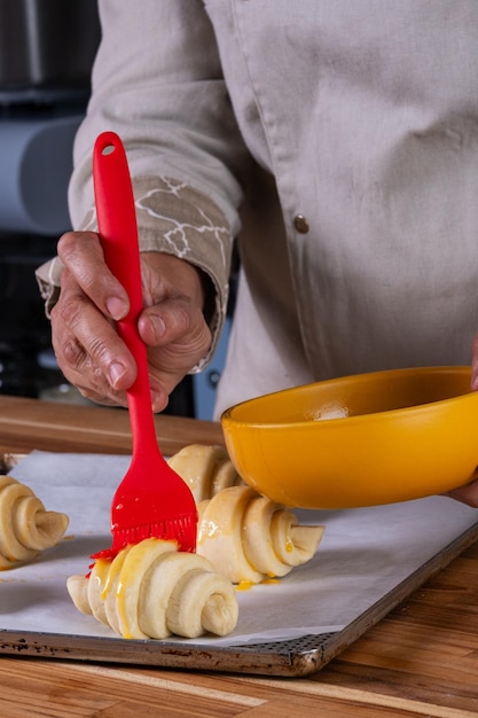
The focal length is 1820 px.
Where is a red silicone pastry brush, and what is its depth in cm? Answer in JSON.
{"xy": [148, 466], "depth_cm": 91.5}
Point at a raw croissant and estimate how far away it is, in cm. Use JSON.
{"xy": [156, 593], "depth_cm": 85.1}
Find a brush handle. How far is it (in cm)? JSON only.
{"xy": [123, 267], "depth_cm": 94.2}
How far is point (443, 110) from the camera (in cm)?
108.9
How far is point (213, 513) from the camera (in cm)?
94.6
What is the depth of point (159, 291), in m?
1.034
